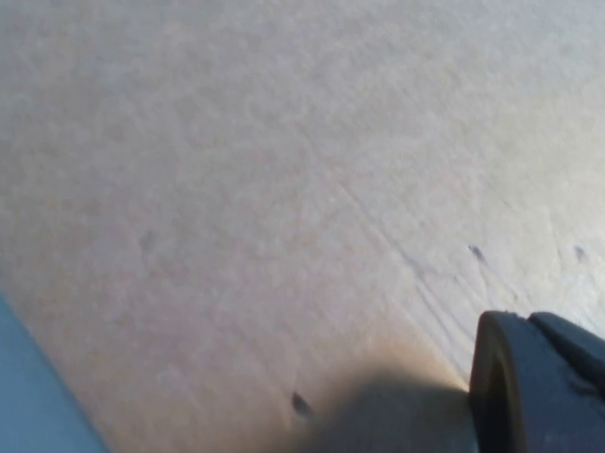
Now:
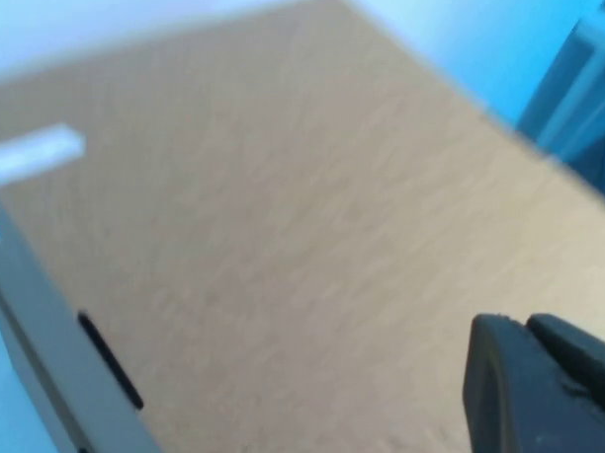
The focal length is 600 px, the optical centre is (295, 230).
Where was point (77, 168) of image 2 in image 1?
out of view
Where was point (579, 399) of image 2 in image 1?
on the gripper
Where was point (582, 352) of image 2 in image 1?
on the gripper
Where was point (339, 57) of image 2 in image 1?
out of view
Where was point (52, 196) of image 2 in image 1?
out of view
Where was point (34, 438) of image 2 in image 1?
out of view
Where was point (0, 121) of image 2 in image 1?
out of view
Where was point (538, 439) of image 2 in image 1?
on the gripper
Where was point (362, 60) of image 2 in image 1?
out of view
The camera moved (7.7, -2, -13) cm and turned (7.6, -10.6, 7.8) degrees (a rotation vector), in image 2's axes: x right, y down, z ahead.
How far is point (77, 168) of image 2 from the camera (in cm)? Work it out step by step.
In image 1: out of view, so can't triangulate
Depth ≈ 30.1 cm
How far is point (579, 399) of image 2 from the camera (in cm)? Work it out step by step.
In image 1: it moves with the camera, so can't triangulate
Depth ≈ 8.5 cm
